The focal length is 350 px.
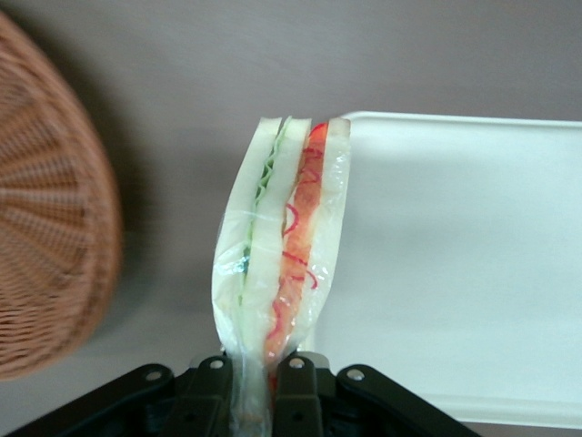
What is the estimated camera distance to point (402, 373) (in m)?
0.32

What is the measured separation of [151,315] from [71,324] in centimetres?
6.5

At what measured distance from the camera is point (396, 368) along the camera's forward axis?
0.32 m

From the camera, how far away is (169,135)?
0.845ft

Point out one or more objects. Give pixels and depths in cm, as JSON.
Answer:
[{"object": "cream tray", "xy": [454, 273], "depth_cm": 28.5}, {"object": "reddish-brown wicker basket", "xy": [45, 228], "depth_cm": 27.2}, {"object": "sandwich", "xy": [282, 240], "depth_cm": 13.3}]

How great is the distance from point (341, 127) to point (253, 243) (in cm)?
7.6

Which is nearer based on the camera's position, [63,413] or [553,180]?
[63,413]

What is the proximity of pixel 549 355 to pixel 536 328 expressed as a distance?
0.108 feet

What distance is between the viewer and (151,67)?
0.798ft

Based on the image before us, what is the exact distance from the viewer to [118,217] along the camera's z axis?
8.84 inches

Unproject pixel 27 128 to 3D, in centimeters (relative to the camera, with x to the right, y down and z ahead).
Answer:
(-18.7, -6.6, 24.7)

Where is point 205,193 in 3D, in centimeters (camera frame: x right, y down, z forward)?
(-6.8, -2.3, 27.1)

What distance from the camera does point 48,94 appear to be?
0.643 feet

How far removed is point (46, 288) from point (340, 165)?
10.84 inches

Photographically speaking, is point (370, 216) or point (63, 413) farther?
point (370, 216)

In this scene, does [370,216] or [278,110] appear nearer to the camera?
[278,110]

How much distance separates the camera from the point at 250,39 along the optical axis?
0.775 feet

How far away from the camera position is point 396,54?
0.24m
